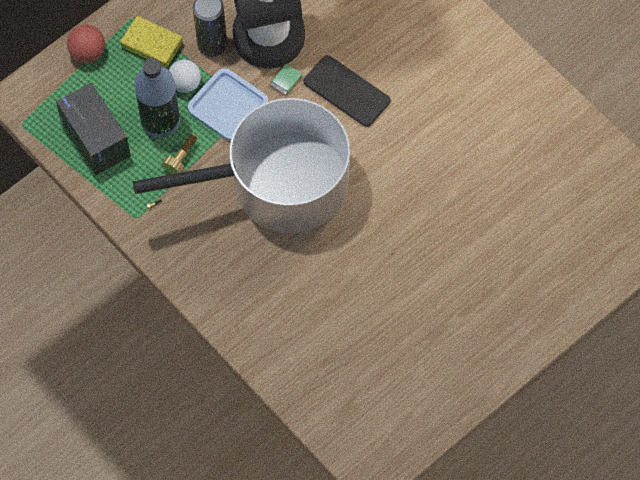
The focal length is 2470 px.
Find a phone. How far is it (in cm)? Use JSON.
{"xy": [347, 90], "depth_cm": 428.1}
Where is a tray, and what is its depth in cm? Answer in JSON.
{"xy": [225, 102], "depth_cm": 428.0}
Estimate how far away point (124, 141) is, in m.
4.18
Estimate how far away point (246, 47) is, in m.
4.29
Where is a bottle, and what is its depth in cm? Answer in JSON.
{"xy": [157, 99], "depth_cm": 413.5}
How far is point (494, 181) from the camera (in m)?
4.21
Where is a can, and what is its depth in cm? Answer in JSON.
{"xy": [210, 27], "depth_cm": 422.6}
